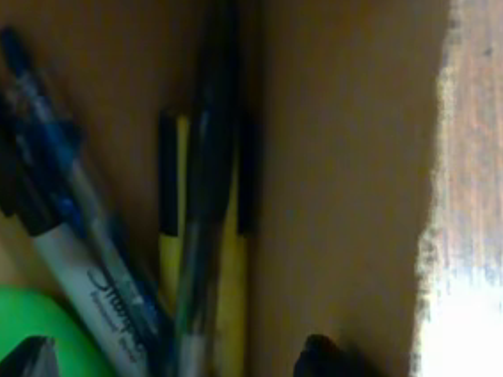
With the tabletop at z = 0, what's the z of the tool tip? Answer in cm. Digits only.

7.6

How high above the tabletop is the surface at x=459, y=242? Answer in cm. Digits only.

0.0

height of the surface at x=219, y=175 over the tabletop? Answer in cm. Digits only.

1.6

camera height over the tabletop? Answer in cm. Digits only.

15.6

